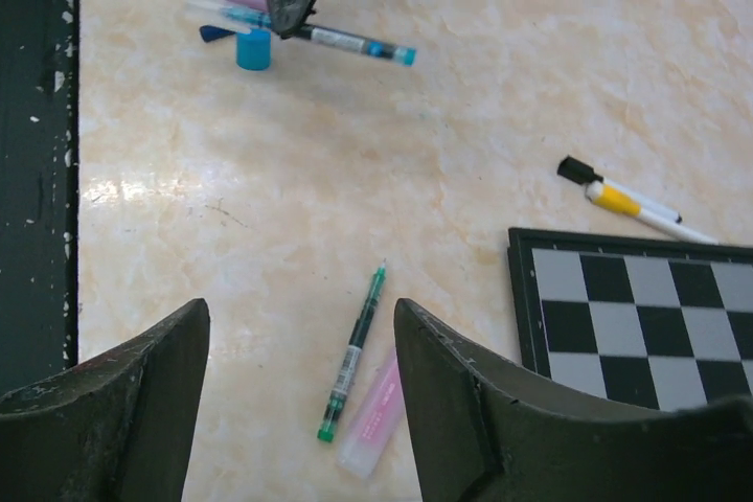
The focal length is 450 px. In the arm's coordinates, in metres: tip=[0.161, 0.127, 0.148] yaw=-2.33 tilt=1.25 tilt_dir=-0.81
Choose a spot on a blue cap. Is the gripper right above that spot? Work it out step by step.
Blue cap: at (252, 42)
Spot straight below the gripper: (269, 370)
Error right in the picture ≈ -0.023 m
Error up in the picture ≈ 0.232 m
Picture right, in the arm's axes = (cos(yaw), sin(yaw)) = (cos(-2.33), sin(-2.33)) = (-0.688, -0.725)
Picture up, in the arm's axes = (-sin(yaw), cos(yaw)) = (0.725, -0.688)
Move = error right × picture right + error up × picture up = -0.023 × (-0.688, -0.725) + 0.232 × (0.725, -0.688) = (0.184, -0.143) m
Target = tip + move = (0.161, 0.127) + (0.184, -0.143) = (0.345, -0.016) m
Length of the move = √(0.184² + (-0.143)²) = 0.233 m
Lined up (within 0.02 m)? 0.233 ≥ 0.02, so no
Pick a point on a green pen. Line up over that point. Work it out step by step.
Green pen: at (363, 323)
Spot straight below the gripper: (269, 370)
Error right in the picture ≈ 0.058 m
Error up in the picture ≈ 0.029 m
Picture right, in the arm's axes = (cos(yaw), sin(yaw)) = (cos(-2.33), sin(-2.33)) = (-0.688, -0.725)
Picture up, in the arm's axes = (-sin(yaw), cos(yaw)) = (0.725, -0.688)
Move = error right × picture right + error up × picture up = 0.058 × (-0.688, -0.725) + 0.029 × (0.725, -0.688) = (-0.019, -0.062) m
Target = tip + move = (0.161, 0.127) + (-0.019, -0.062) = (0.142, 0.065) m
Length of the move = √((-0.019)² + (-0.062)²) = 0.065 m
Lined up before moving (within 0.02 m)? 0.065 ≥ 0.02, so no
